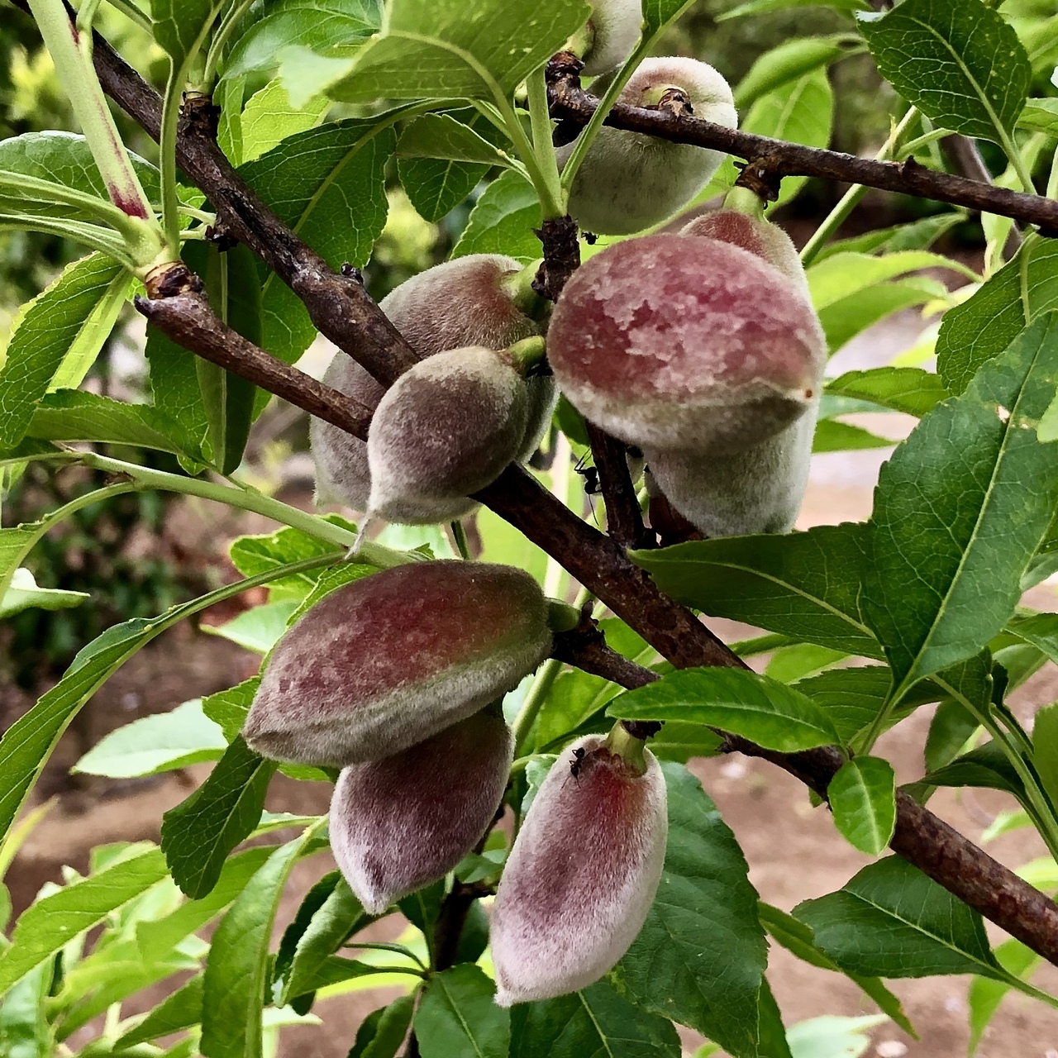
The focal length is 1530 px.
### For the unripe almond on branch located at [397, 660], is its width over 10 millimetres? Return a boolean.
true

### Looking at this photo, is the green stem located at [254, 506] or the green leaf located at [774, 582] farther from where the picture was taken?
The green stem is the more distant one.

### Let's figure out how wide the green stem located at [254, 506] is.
Maybe 3 millimetres.

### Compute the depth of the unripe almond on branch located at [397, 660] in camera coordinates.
It's about 181 millimetres away.

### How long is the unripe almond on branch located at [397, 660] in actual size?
It's about 40 millimetres long.

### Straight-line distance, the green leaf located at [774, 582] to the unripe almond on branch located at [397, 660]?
Looks like 46 millimetres.

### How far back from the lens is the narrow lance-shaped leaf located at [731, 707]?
The depth is 169 millimetres.

